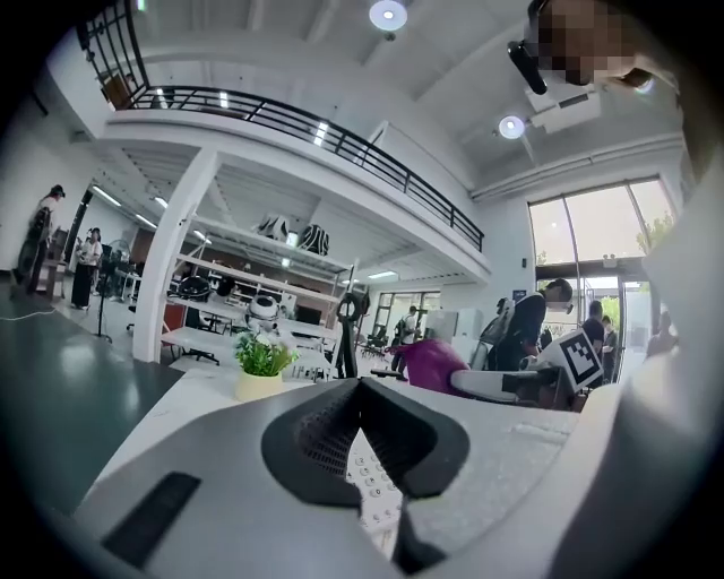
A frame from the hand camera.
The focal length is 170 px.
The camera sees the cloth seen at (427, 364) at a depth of 19.6 centimeters.
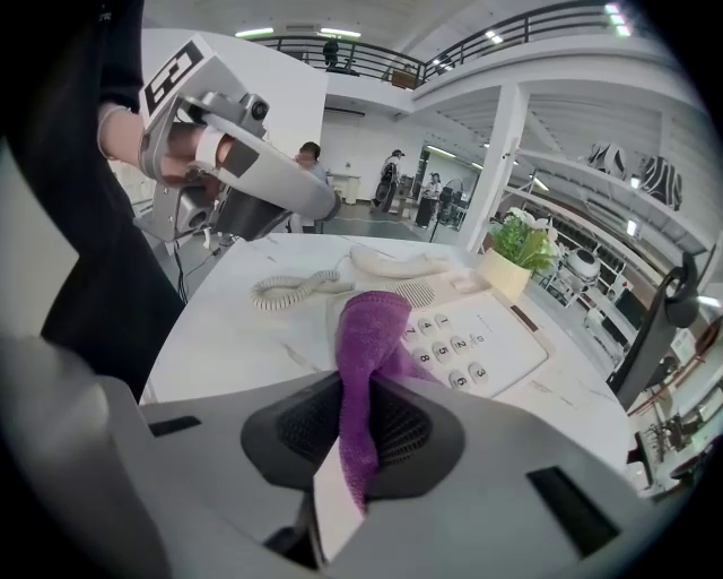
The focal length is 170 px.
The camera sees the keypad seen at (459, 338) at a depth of 13.8 centimeters.
